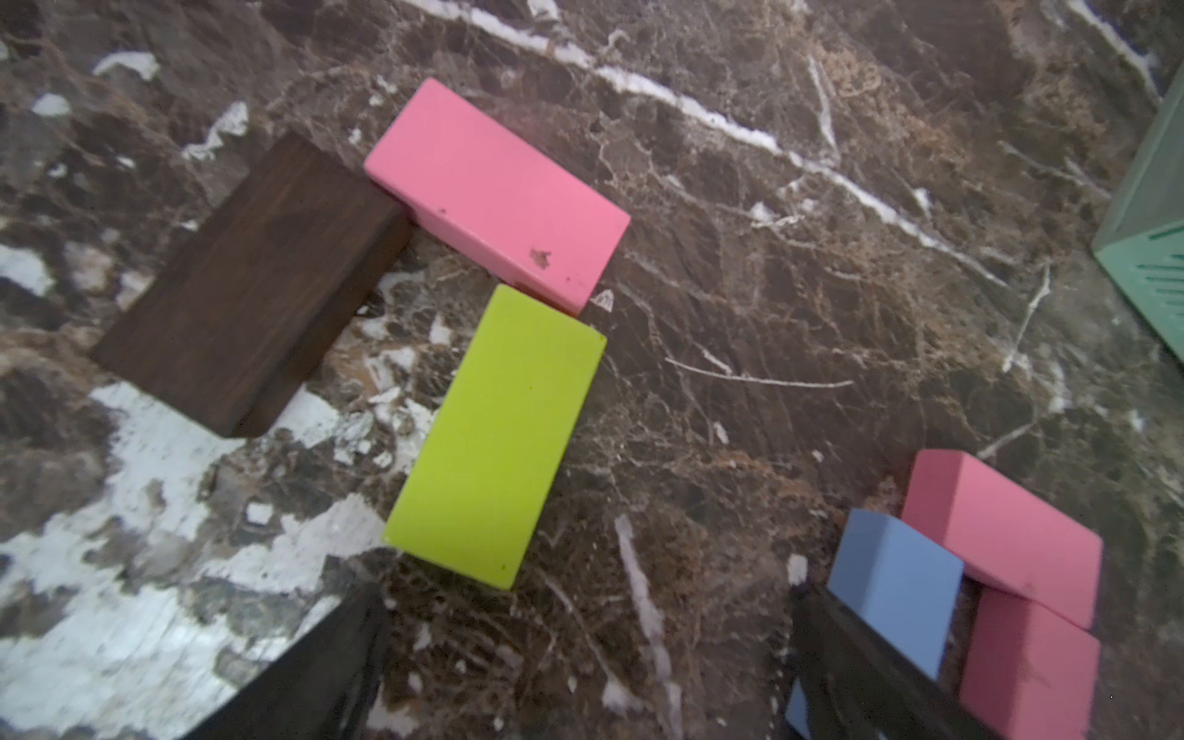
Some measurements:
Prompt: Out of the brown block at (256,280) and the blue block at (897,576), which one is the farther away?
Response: I'd go with the blue block.

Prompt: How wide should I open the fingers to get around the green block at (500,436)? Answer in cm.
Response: It measures about 3.0 cm.

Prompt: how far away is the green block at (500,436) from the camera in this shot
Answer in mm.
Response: Approximately 96 mm.

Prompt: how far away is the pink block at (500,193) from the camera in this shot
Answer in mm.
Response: The camera is 103 mm from the pink block at (500,193).

